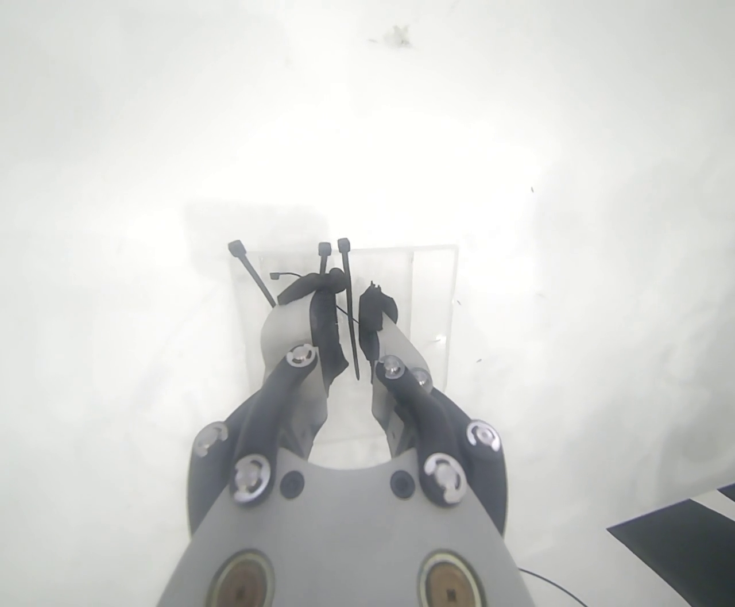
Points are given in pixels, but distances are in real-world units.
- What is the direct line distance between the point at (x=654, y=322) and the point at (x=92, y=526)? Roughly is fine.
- About 42 cm
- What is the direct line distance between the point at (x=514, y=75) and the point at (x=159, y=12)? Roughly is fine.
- About 17 cm
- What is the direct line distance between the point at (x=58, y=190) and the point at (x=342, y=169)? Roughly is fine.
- About 13 cm
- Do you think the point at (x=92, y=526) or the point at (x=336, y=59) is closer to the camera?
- The point at (x=336, y=59)
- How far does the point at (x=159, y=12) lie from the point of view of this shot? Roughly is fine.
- About 11 cm
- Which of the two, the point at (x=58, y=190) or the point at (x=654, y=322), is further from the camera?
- The point at (x=654, y=322)
